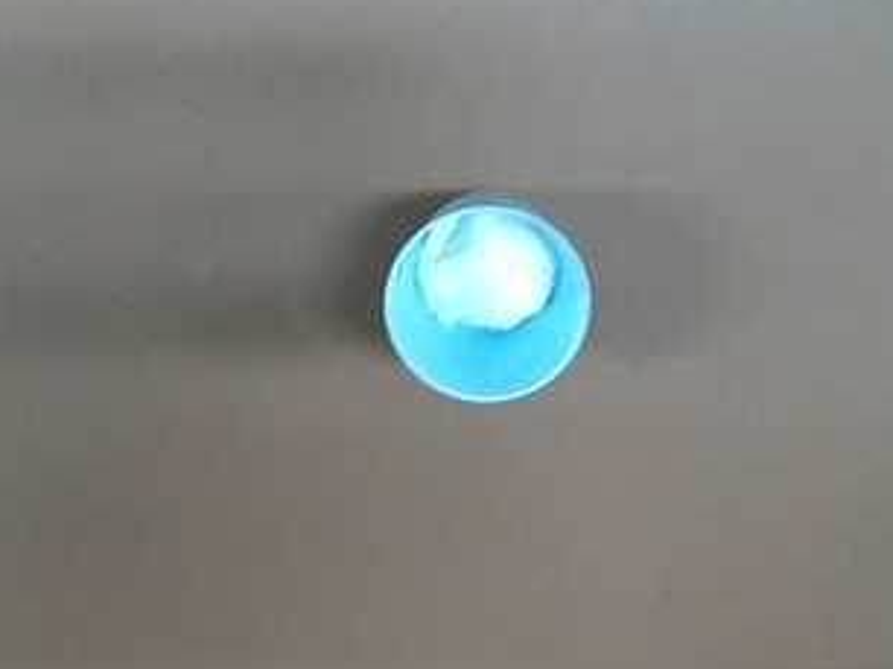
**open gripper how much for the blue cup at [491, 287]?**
8.2 cm.

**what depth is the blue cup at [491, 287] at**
47.4 cm.

